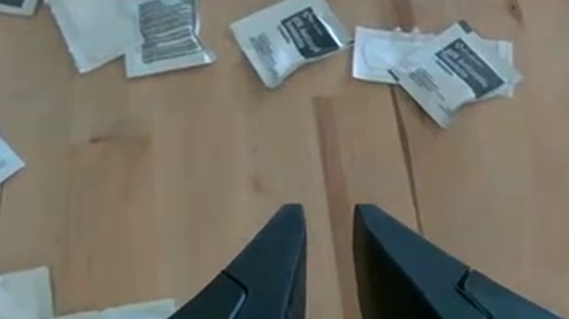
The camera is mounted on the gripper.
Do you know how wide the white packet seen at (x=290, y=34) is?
0.056 m
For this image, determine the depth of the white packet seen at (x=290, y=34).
0.301 m
